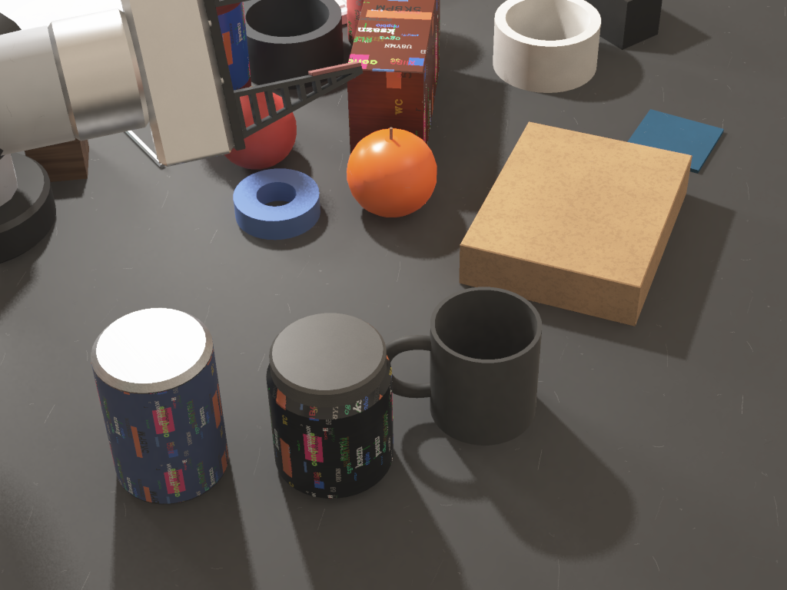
The box @ (576, 222) sits 102.8 centimeters from the camera.
In this image, the depth of the spot at pixel (171, 191) is roughly 112.8 centimeters.
Of the spot at pixel (514, 329) and the spot at pixel (365, 37), the one nearer the lens is the spot at pixel (514, 329).
Measured point to point, the box @ (576, 222) and the spot at pixel (325, 586) are 35.3 centimeters apart.
Between the spot at pixel (325, 586) and the spot at pixel (537, 225), the one more in the foreground is the spot at pixel (325, 586).
A string stretched from the spot at pixel (365, 37) to the spot at pixel (451, 316) would measure 30.7 centimeters.
Compared with the spot at pixel (451, 316), the spot at pixel (376, 212) is farther from the lens by 15.6 centimeters.
The 3D distance between the spot at pixel (537, 225) and the spot at pixel (171, 191) comes to 30.9 centimeters.
